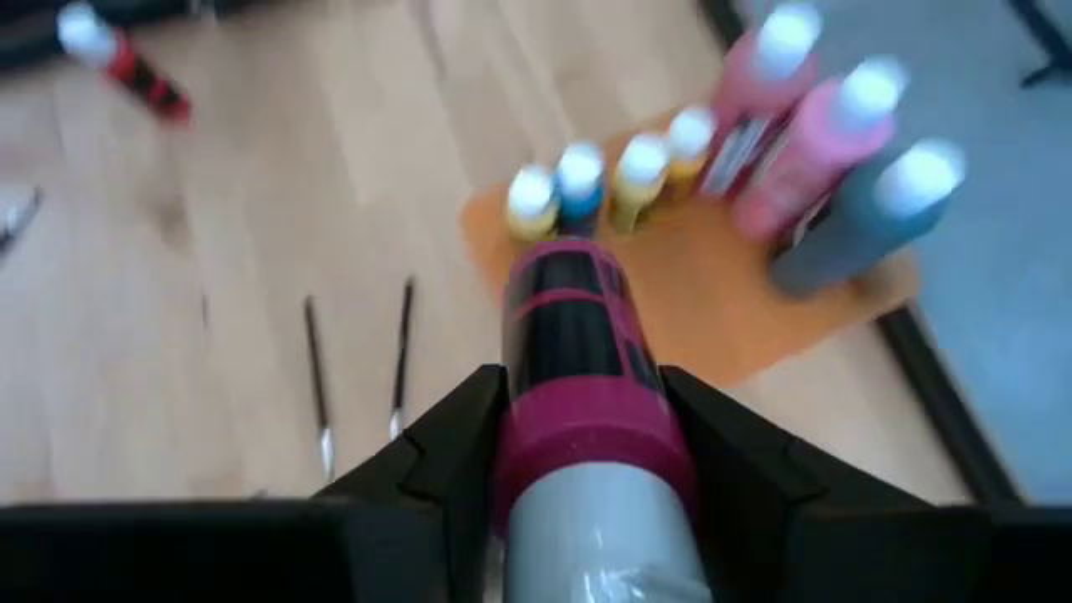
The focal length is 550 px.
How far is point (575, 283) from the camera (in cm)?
11.4
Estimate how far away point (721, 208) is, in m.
0.430
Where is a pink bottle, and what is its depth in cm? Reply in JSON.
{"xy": [767, 67], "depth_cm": 29.5}
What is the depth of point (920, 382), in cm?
38.1
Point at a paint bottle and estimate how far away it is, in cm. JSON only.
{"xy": [840, 131], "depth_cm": 28.9}
